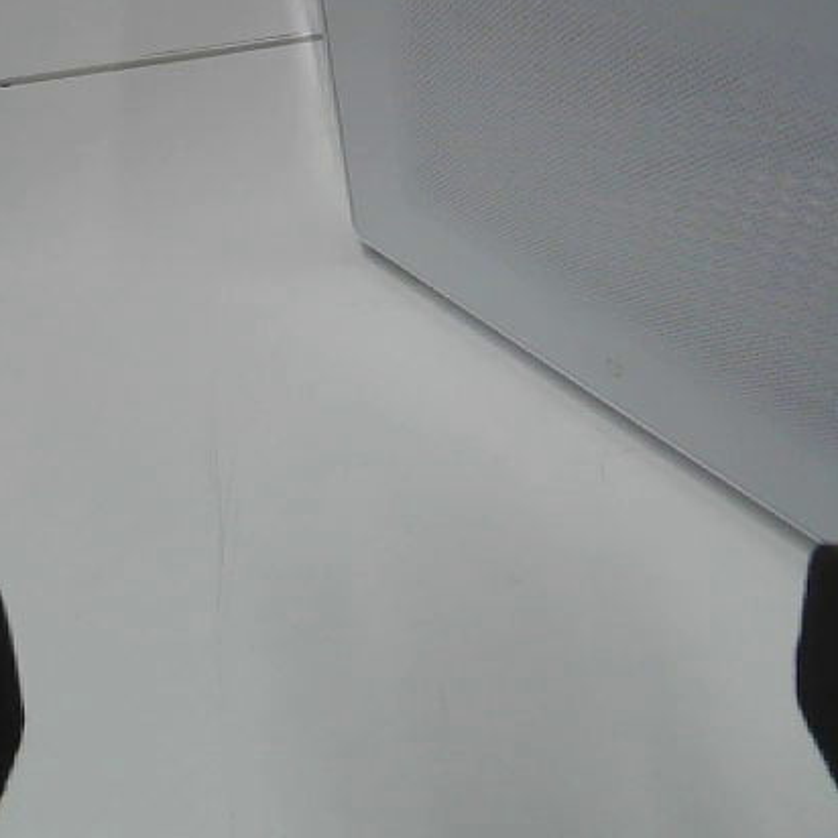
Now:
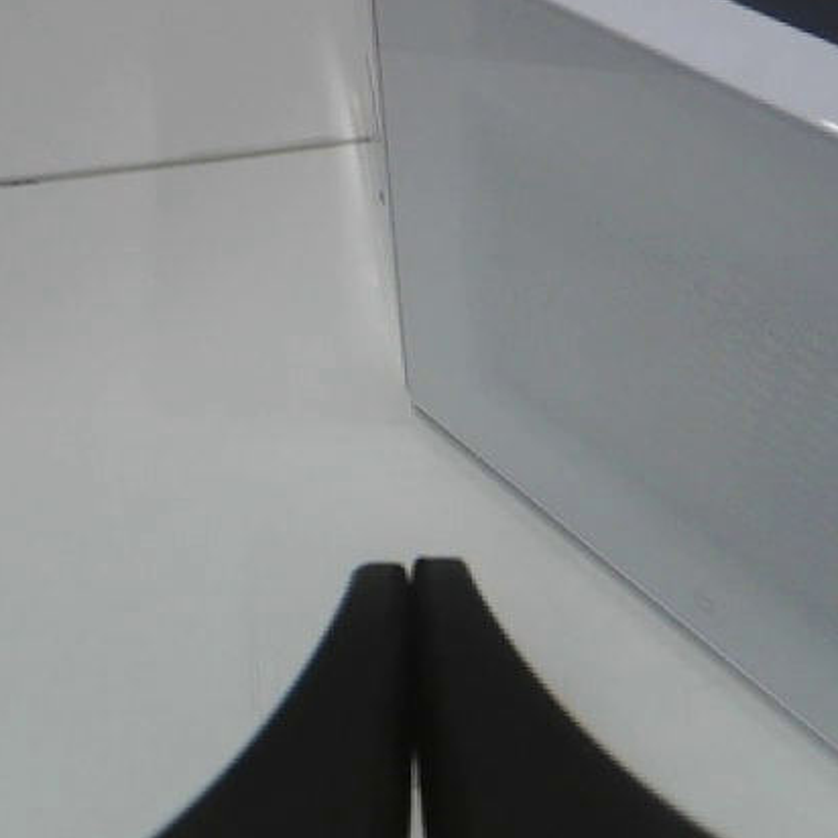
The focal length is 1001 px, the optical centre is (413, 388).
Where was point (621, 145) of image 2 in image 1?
out of view
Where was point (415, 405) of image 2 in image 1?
[363, 250]
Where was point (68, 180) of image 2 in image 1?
[40, 81]
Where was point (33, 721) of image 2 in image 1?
[9, 515]
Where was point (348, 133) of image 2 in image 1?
[305, 32]
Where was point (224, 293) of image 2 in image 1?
[186, 168]
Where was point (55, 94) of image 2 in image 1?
[29, 11]
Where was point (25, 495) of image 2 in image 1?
[1, 338]
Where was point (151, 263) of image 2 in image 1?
[118, 146]
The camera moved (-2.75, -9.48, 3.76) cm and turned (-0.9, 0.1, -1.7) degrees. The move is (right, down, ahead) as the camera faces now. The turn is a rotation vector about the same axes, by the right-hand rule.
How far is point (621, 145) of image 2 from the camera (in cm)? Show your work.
Same point in image 1: out of view, so can't triangulate
Depth by eye ≈ 28.8 cm
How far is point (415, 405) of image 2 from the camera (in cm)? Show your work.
Same point in image 1: (363, 250)
Lens distortion: small
Corrected for the turn = (363, 250) rotated by (0.9, -0.1, 1.7) degrees = (365, 232)
Parallax in y = 232 - 405 = -173 px
Pixels from centre = 232 - 388 = -156 px
Depth = (focal length · move down - pixels from centre · move ahead) / parallax = (1001 · (-9.48) - (-156) · 3.76) / (-173) = (-9489.48 - (-586.56)) / (-173) = -8902.92 / (-173) = 51.5 cm
